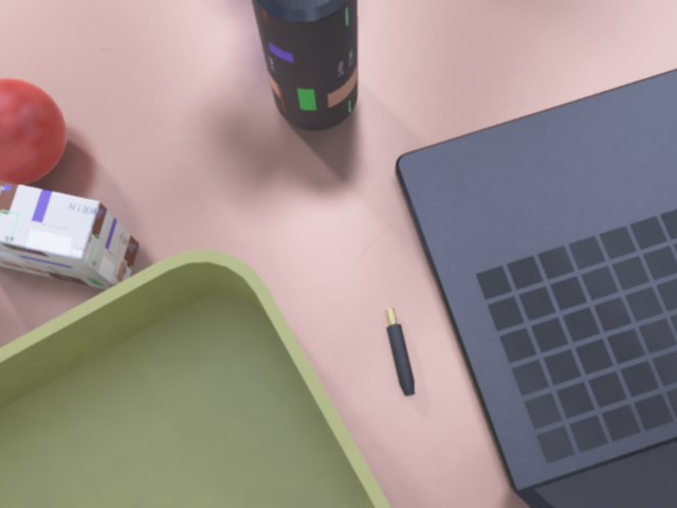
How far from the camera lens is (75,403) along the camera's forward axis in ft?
1.550

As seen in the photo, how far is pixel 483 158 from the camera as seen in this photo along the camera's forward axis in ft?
1.626

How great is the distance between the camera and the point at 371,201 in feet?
1.650

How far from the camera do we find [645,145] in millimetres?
495

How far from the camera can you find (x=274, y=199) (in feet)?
1.656

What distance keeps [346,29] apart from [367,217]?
12.5cm

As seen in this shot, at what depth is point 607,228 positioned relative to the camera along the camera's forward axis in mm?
482

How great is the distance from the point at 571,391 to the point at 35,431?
301 mm

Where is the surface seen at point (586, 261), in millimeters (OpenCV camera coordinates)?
(142, 5, 476)

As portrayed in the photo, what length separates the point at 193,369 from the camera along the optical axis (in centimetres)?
47.6

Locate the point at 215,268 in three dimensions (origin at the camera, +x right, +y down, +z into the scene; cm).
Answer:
(-6.3, 0.7, 42.6)

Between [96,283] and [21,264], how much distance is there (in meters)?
0.043

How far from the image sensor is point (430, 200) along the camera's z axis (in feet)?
1.606

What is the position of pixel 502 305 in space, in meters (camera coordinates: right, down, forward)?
(0.093, 0.029, 0.471)

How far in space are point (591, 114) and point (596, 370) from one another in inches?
6.09

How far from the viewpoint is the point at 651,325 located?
0.466 meters

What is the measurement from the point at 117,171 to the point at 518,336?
0.261 meters
